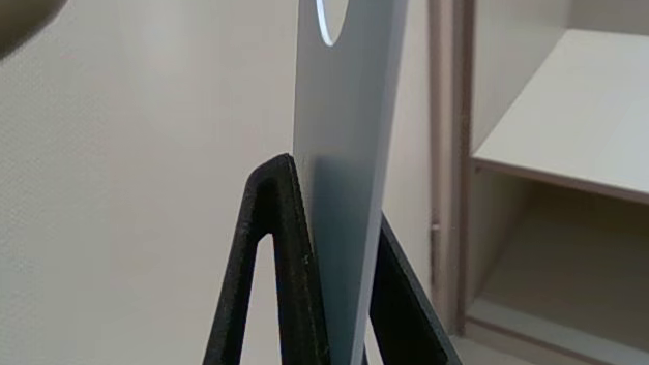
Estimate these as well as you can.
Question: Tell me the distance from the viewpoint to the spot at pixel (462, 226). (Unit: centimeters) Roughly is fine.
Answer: Depth: 105 centimeters.

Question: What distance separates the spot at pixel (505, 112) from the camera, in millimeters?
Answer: About 1097 millimeters.

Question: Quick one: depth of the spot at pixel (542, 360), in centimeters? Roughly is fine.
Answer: About 112 centimeters from the camera.

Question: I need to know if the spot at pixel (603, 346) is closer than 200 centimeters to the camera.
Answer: yep

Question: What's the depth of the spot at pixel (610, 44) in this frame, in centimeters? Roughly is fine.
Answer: Looks like 121 centimeters.

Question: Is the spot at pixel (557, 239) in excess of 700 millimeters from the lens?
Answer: yep

